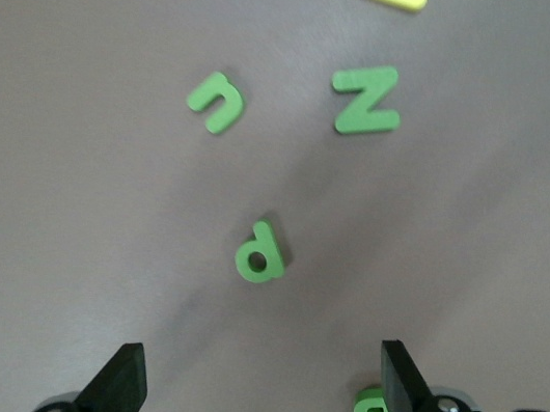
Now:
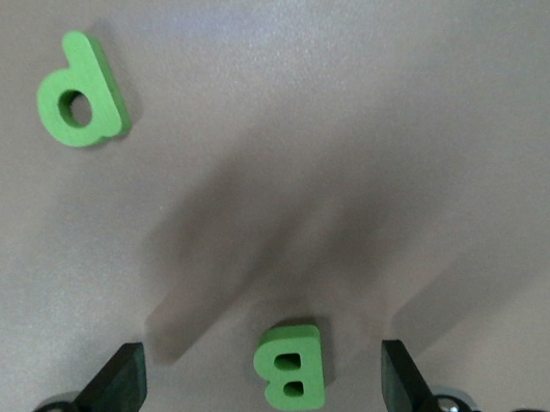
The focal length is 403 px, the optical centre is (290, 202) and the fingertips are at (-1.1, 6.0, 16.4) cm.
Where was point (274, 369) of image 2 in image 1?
out of view
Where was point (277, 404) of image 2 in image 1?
out of view
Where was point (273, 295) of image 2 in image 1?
[366, 369]
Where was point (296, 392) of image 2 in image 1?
out of view
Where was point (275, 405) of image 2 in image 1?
out of view
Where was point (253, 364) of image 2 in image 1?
out of view
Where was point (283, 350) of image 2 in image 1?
[373, 405]
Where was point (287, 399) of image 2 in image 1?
out of view
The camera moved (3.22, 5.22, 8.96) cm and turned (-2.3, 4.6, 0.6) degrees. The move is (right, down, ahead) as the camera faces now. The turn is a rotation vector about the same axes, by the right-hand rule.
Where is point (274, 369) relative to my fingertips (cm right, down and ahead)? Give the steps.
Same point in image 1: out of view, so can't triangulate
Depth by eye ≈ 14.7 cm
Right of the camera = (x - centre x) * depth / focal length = (274 - 290) * 14.7 / 403 = -0.6 cm
Down from the camera = (y - centre y) * depth / focal length = (369 - 202) * 14.7 / 403 = 6.1 cm
Offset = (right, down, depth) - fingertips = (-0.6, 6.1, 14.7) - (-1.1, 6.0, 16.4) = (0.5, 0.1, -1.7) cm
Is that point where the fingertips would close? yes
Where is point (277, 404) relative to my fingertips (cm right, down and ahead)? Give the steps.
Same point in image 1: out of view, so can't triangulate
Depth by eye ≈ 15.0 cm
Right of the camera = (x - centre x) * depth / focal length = (277 - 290) * 15.0 / 403 = -0.5 cm
Down from the camera = (y - centre y) * depth / focal length = (404 - 202) * 15.0 / 403 = 7.5 cm
Offset = (right, down, depth) - fingertips = (-0.5, 7.5, 15.0) - (-1.1, 6.0, 16.4) = (0.6, 1.5, -1.4) cm
Is that point where the fingertips would close? maybe
